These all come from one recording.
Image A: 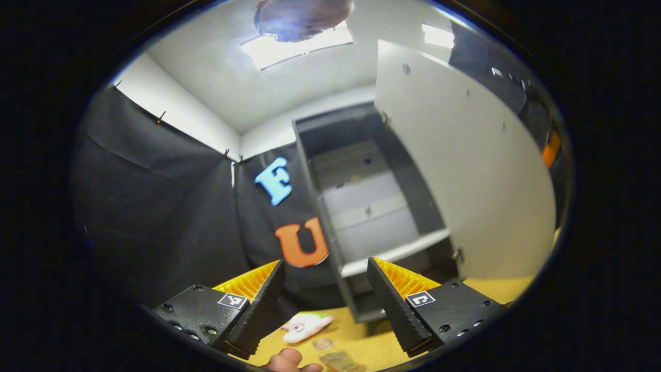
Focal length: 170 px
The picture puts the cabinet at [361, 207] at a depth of 65 cm.
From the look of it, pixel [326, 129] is 59 cm from the camera.
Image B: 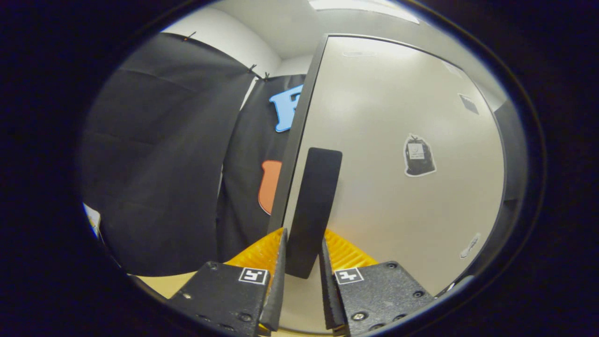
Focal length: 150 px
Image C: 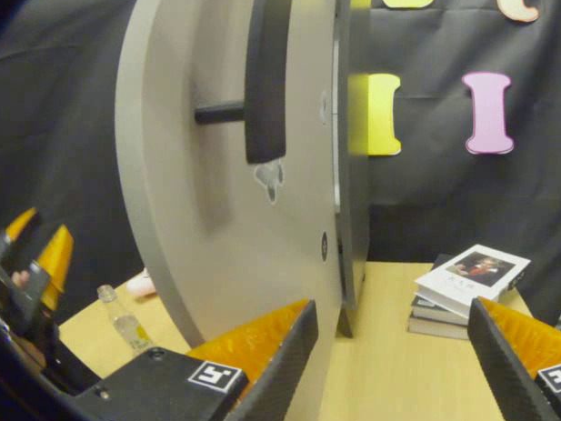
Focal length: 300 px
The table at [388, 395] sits 34 cm from the camera.
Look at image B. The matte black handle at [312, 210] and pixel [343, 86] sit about 16 cm from each other.
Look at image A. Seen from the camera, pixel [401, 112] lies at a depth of 42 cm.
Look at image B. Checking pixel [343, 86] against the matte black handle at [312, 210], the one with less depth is the matte black handle at [312, 210].
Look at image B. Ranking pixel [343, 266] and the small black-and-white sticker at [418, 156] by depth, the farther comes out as the small black-and-white sticker at [418, 156].
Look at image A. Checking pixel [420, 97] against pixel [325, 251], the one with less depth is pixel [420, 97].
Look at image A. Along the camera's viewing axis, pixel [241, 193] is 101 cm out.
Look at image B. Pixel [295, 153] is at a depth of 15 cm.
